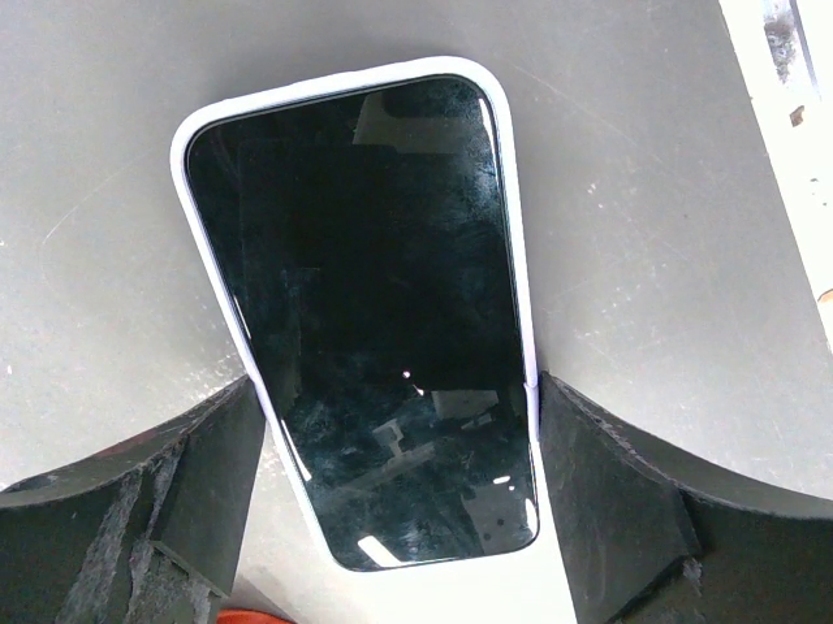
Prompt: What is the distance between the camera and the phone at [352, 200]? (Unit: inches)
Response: roughly 4.6 inches

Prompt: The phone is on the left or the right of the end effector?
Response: left

